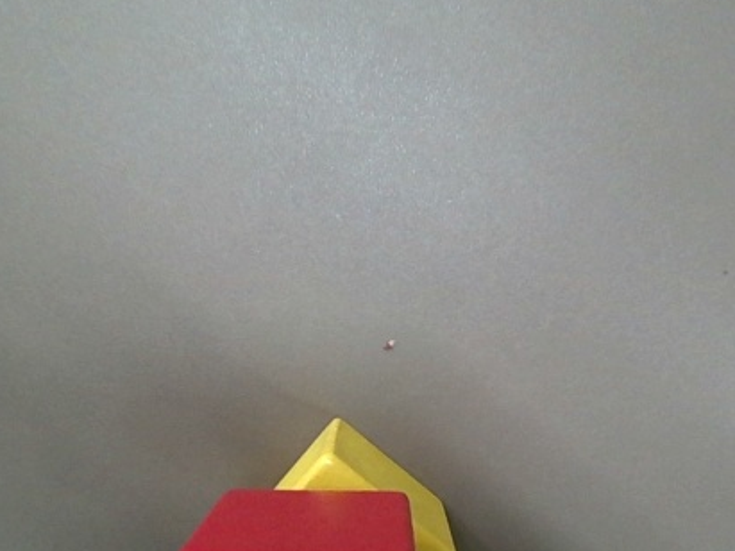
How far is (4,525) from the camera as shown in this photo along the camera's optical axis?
23.7 centimetres

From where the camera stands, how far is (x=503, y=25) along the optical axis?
233 mm

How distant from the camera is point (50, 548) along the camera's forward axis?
237 millimetres

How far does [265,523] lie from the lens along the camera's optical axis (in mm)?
151

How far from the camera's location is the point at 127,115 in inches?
9.24

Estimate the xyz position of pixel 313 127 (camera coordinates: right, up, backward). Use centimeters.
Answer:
(-1.8, 4.8, -23.4)

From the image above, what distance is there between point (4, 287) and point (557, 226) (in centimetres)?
19.0

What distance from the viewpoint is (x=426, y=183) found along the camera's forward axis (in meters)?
0.234

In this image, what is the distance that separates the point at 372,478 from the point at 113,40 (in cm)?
16.6

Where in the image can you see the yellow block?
[372, 480]

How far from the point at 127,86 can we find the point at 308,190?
0.228 ft

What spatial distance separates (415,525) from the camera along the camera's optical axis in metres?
0.196

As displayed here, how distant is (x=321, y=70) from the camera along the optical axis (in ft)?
0.767

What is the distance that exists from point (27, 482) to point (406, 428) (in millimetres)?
137

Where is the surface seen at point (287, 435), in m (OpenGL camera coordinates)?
(-0.028, -0.056, -0.236)
